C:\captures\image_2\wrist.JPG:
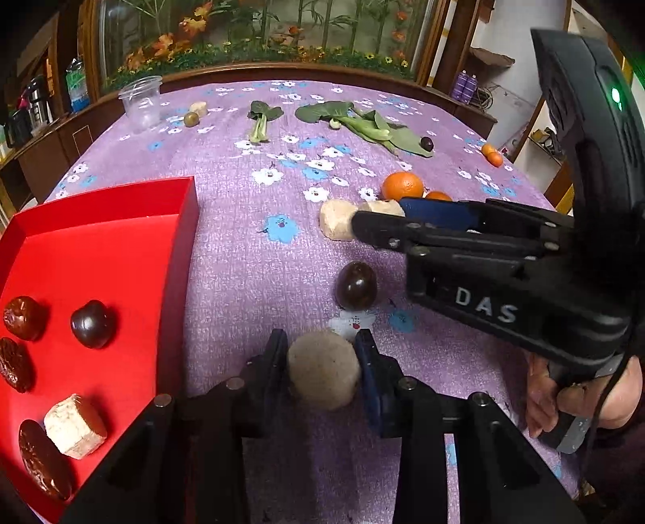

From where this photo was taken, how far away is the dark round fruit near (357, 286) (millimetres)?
Approx. 132 millimetres
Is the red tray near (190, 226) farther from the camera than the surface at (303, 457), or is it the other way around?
The red tray near (190, 226)
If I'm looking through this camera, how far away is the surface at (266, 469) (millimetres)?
Approx. 86 millimetres
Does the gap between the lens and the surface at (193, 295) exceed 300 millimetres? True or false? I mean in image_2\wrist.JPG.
False
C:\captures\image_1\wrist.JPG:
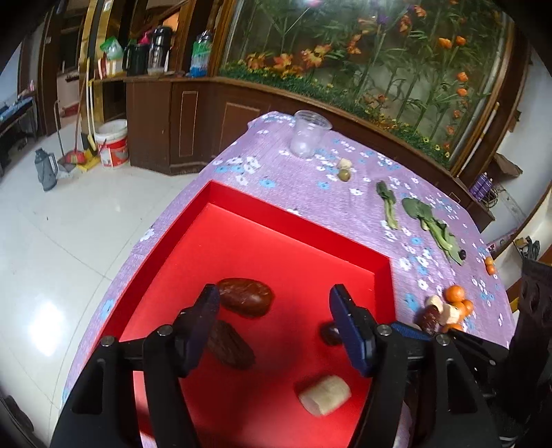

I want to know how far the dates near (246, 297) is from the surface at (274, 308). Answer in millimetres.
Approx. 38 millimetres
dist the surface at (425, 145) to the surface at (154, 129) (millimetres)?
Approx. 1847 millimetres
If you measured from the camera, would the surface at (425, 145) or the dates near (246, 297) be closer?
The dates near (246, 297)
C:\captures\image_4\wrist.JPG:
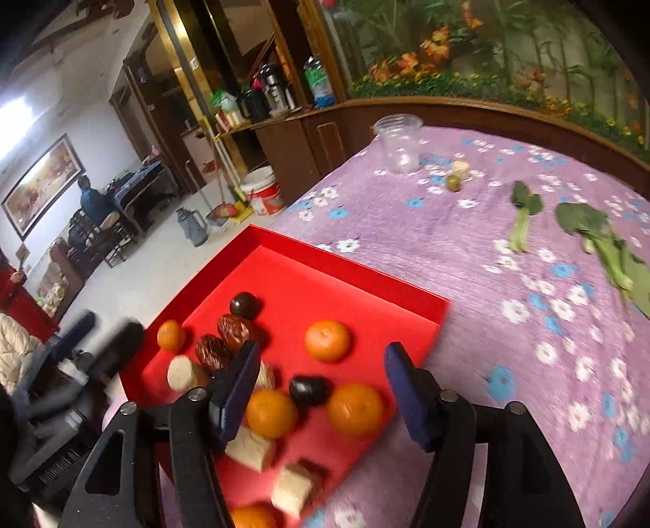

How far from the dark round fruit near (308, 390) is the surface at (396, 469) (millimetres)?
Approx. 84 millimetres
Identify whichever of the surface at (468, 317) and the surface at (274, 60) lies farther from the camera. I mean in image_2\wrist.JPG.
The surface at (274, 60)
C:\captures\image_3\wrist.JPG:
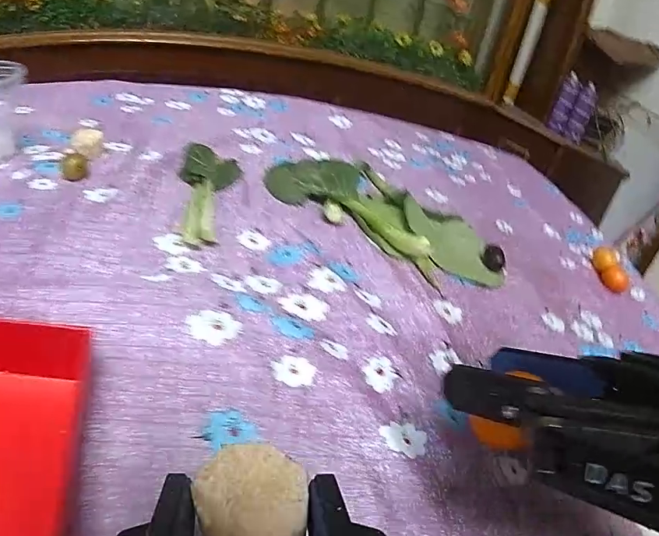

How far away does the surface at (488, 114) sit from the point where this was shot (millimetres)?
Approx. 1450 millimetres
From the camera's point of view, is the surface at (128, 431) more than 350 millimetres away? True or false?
False
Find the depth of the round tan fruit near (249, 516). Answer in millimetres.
Approx. 97 millimetres
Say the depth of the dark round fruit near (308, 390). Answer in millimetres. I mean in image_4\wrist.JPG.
Approx. 159 millimetres
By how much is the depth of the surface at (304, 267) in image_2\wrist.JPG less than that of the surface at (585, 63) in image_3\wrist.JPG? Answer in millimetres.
1251 millimetres
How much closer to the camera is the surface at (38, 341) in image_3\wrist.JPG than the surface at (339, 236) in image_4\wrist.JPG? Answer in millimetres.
122 millimetres
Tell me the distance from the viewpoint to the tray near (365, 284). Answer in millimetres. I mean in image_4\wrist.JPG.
Approx. 214 millimetres
